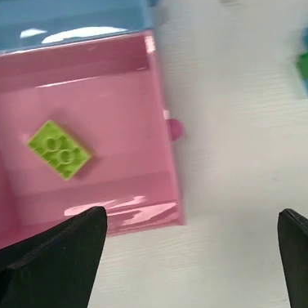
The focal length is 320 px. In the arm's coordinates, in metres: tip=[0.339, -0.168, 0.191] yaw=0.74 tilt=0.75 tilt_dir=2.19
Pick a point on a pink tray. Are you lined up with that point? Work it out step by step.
Pink tray: at (164, 182)
Going straight down, the gripper lands at: (180, 182)
Offset right in the image ≈ -0.012 m
Offset up in the image ≈ -0.010 m
Image right, in the arm's axes = (cos(yaw), sin(yaw)) = (cos(0.74), sin(0.74)) = (0.738, 0.674)
Image up, in the arm's axes = (-sin(yaw), cos(yaw)) = (-0.674, 0.738)
Move = offset right * image right + offset up * image up = -0.012 * (0.738, 0.674) + (-0.010) * (-0.674, 0.738) = (-0.002, -0.015) m
Goal = tip + move = (0.339, -0.168) + (-0.002, -0.015) = (0.337, -0.183) m
Distance to move = sqrt((-0.002)^2 + (-0.015)^2) = 0.015 m
Lined up (within 0.02 m)? 0.015 < 0.02, so yes
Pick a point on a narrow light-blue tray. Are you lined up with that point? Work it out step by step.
Narrow light-blue tray: at (50, 19)
Going straight down, the gripper lands at: (180, 182)
Offset right in the image ≈ -0.112 m
Offset up in the image ≈ 0.138 m
Image right, in the arm's axes = (cos(yaw), sin(yaw)) = (cos(0.74), sin(0.74)) = (0.738, 0.674)
Image up, in the arm's axes = (-sin(yaw), cos(yaw)) = (-0.674, 0.738)
Move = offset right * image right + offset up * image up = -0.112 * (0.738, 0.674) + 0.138 * (-0.674, 0.738) = (-0.176, 0.026) m
Goal = tip + move = (0.339, -0.168) + (-0.176, 0.026) = (0.163, -0.142) m
Distance to move = sqrt((-0.176)^2 + 0.026^2) = 0.178 m
Lined up (within 0.02 m)? 0.178 >= 0.02, so no
